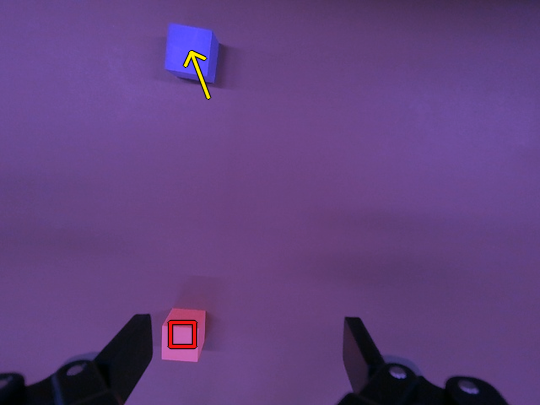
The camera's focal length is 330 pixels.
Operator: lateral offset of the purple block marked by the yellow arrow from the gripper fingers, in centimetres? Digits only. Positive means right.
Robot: -9.6
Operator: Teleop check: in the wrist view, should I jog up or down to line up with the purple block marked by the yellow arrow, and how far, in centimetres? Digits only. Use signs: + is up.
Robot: 23.2
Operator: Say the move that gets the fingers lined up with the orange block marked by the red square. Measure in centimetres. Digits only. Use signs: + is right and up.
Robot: [-13.3, -19.8]
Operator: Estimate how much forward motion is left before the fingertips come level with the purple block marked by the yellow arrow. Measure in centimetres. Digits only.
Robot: 30.8
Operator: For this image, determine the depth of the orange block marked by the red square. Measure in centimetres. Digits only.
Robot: 53.6
